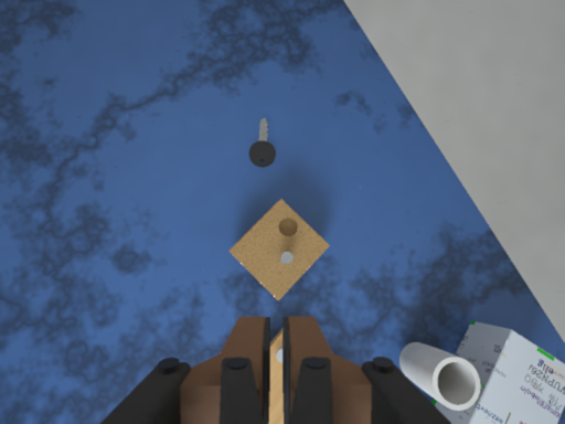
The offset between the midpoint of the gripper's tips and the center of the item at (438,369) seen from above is 14 cm.
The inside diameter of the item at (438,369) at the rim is 3 cm.
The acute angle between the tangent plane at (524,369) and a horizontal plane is 0°.
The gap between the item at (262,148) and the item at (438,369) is 21 cm.
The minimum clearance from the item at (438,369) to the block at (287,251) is 11 cm.
